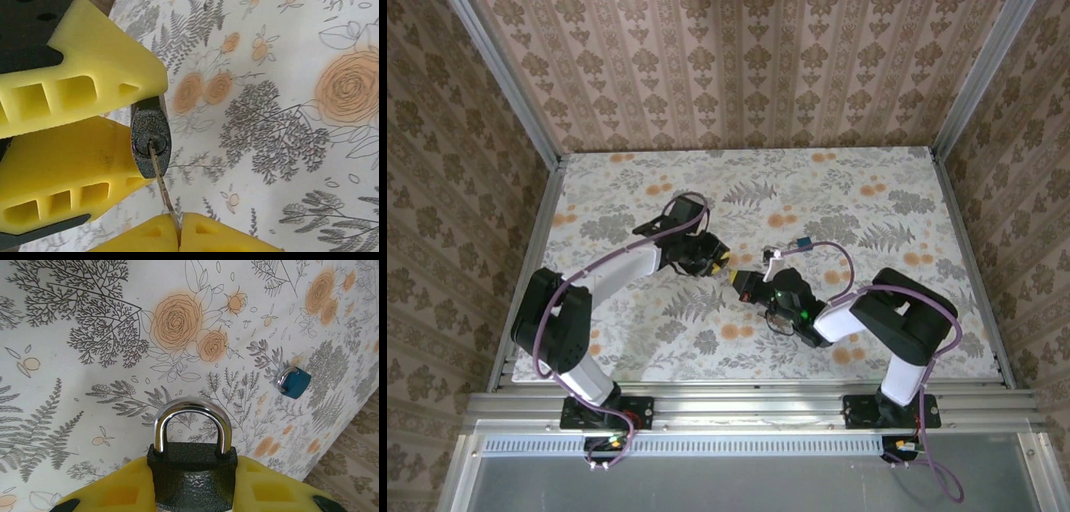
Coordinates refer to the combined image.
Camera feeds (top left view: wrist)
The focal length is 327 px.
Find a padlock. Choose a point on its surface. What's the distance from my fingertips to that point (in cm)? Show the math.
Where the fingertips would meet: pixel (178, 232), depth ≈ 9.3 cm
Padlock: pixel (151, 132), depth ≈ 10.4 cm
Forward = object depth - fingertip depth = 10.4 - 9.3 = 1.1 cm
Right of the fingertips ≈ -0.8 cm
Down from the fingertips ≈ -2.8 cm
Distance = sqrt(forward^2 + right^2 + down^2) = sqrt(1.1^2 + (-0.8)^2 + (-2.8)^2) = 3.1 cm
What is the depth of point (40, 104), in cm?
9.0
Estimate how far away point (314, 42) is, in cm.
19.2
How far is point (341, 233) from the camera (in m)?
0.139
